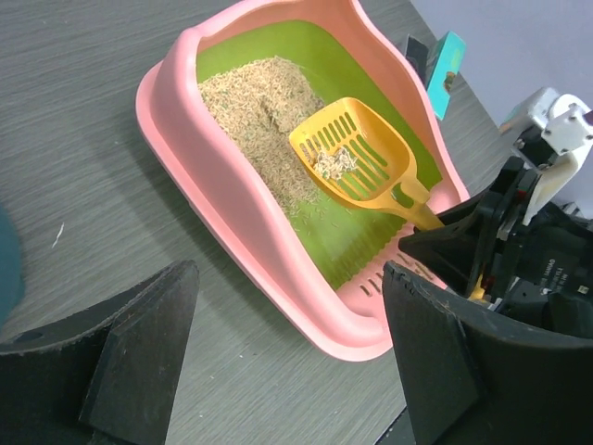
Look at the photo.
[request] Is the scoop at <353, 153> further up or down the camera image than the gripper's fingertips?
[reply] up
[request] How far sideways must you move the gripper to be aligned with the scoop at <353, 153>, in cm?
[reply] 6.1 to the right
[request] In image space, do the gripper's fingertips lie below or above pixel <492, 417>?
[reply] above
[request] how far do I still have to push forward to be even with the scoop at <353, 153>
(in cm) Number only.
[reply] 20.7
